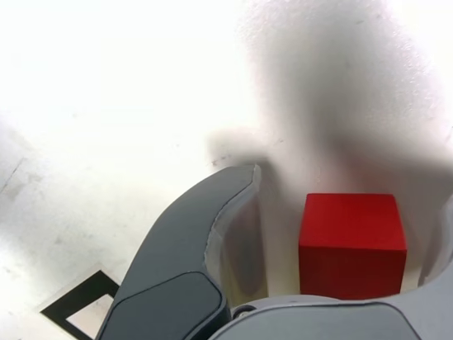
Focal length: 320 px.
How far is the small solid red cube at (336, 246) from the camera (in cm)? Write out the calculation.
Real span ≈ 3.9 cm
Edges: (299, 246), (405, 246)
Span in pixels = 405 - 299 = 106 px
Distance from the camera = focal length × real span / span in pixels = 320 × 3.9 / 106 = 11.8 cm
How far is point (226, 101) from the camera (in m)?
0.14
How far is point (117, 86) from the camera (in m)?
0.15
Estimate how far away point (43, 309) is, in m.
0.27
